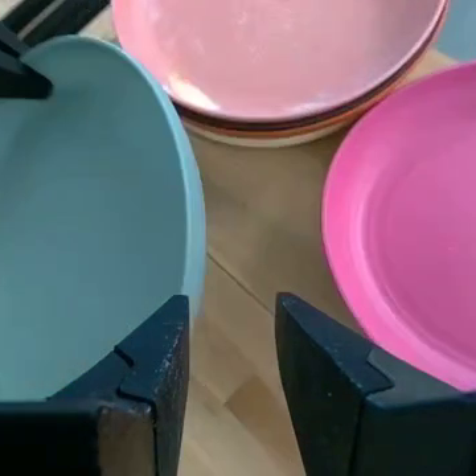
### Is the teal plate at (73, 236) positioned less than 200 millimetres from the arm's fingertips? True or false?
true

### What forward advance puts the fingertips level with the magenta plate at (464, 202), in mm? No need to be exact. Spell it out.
one hundred twenty-six millimetres

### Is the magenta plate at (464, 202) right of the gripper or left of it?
right

